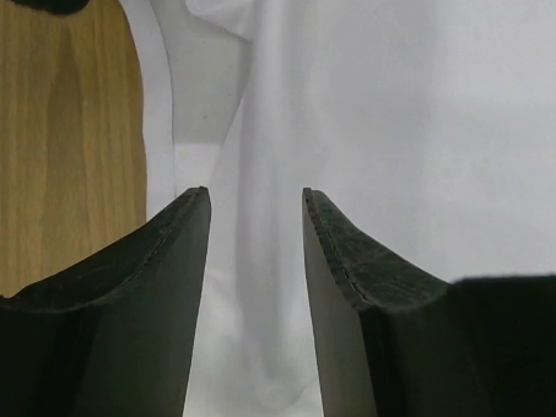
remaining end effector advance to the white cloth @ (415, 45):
7.9cm
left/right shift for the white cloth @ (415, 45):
6.6cm to the right
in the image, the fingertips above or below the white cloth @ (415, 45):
below
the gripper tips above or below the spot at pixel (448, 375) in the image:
above
